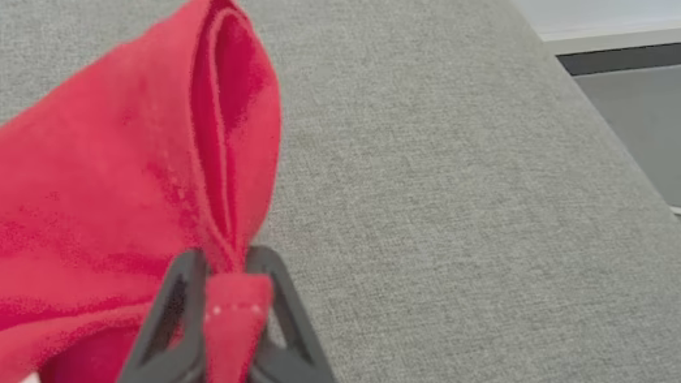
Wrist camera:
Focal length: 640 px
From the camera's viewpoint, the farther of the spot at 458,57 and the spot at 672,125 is the spot at 672,125.
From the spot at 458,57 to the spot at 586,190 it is 80 mm.
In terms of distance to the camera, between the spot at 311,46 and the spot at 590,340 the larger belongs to the spot at 311,46.
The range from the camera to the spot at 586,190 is 249 mm.
